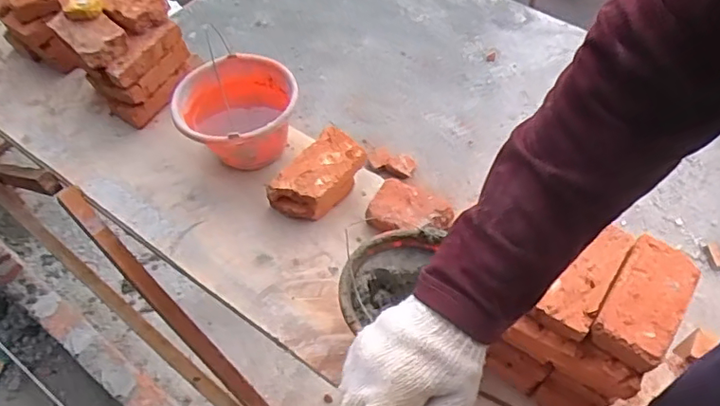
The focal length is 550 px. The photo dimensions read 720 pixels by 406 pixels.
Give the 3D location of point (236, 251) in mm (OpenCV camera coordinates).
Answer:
(-250, 99, 1139)

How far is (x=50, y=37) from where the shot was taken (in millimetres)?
1293

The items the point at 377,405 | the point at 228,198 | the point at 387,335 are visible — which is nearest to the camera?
the point at 377,405

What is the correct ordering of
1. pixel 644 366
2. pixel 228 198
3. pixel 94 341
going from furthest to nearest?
pixel 94 341, pixel 228 198, pixel 644 366

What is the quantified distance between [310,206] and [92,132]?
57.2 cm

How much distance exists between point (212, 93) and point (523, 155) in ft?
3.028

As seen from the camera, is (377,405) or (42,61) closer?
(377,405)

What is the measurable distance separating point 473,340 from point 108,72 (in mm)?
1076

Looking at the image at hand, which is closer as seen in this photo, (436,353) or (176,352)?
(436,353)

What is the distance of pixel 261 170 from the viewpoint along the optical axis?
126.0 cm

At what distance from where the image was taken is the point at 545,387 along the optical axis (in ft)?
3.039

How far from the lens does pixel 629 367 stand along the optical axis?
0.761 meters

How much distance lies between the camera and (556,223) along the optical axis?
37.9 centimetres

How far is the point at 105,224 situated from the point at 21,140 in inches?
11.69

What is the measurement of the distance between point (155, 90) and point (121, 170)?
8.51 inches

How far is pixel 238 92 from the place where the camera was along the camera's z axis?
1204 mm

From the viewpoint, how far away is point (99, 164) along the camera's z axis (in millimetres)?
1261

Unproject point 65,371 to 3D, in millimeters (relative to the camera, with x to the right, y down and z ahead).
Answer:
(-1153, 660, 2246)

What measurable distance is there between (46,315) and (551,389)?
1.884 metres

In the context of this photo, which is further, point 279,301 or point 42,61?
point 42,61

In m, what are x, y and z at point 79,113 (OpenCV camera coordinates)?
(-0.655, -0.209, 1.328)

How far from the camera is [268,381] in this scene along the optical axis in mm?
2212

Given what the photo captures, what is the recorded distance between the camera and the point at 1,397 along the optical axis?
7.126ft
